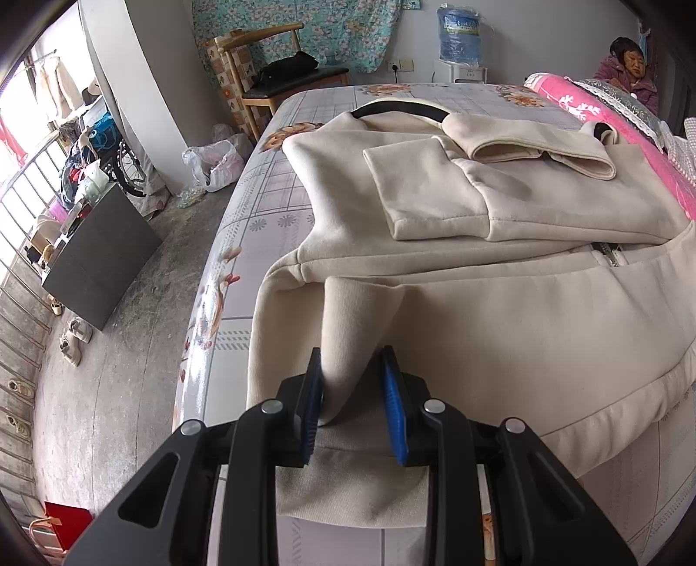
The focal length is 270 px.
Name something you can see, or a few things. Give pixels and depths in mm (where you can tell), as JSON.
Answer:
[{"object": "water jug", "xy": [458, 32]}, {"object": "wooden chair", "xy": [297, 81], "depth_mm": 806}, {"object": "cream jacket", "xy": [500, 314], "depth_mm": 122}, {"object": "bed", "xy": [270, 183], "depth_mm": 241}]

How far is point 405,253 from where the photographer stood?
14.5cm

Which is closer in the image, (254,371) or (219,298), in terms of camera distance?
(254,371)

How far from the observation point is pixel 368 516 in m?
0.08

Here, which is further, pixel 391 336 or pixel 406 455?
pixel 391 336

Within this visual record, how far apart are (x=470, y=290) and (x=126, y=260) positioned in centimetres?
132.4

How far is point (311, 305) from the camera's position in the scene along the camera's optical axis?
150 mm

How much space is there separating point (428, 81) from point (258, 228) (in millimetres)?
1835

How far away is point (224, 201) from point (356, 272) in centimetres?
121.5

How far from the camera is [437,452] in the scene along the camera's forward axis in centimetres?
6.3

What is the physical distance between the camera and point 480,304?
125 millimetres

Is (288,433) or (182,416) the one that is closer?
(288,433)

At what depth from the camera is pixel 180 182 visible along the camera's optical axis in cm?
122.6

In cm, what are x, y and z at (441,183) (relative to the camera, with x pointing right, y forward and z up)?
(6.9, 17.8, 8.1)

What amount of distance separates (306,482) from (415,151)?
0.775 ft

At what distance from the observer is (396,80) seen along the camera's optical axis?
1299mm

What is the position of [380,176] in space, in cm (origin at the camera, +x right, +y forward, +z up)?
(2.5, 19.1, 9.0)

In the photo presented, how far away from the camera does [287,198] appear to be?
222mm
